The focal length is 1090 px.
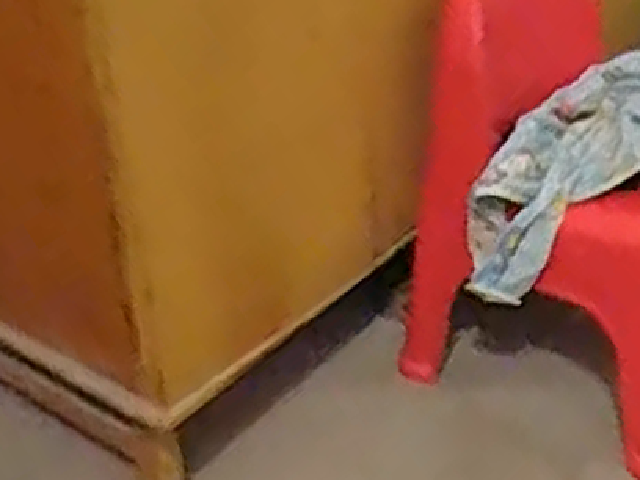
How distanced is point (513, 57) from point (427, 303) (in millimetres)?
314

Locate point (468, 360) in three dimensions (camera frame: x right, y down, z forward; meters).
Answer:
(0.178, 0.143, 1.312)

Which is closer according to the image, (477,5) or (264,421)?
(477,5)

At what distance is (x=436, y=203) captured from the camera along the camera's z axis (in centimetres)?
134.7

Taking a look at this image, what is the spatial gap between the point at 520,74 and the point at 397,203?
214mm

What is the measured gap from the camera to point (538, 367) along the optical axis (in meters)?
1.27

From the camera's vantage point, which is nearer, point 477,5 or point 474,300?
point 477,5

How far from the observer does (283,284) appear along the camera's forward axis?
1.30 meters

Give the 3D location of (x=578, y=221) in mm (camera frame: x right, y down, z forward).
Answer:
(291, -20, 1222)

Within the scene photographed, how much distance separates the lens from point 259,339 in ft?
4.22

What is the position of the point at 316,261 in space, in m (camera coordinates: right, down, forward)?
(-0.005, 0.025, 1.308)

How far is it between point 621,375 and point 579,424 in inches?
2.89

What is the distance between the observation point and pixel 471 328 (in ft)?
4.32

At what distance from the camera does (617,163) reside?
1.23 m

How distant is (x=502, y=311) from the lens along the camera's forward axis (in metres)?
1.26

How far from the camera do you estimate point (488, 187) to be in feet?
3.92

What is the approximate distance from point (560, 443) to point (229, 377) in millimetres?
379

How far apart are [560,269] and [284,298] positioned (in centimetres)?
32.5

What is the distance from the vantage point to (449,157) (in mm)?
1325

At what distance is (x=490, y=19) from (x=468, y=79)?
79 mm

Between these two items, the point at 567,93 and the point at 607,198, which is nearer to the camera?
the point at 607,198
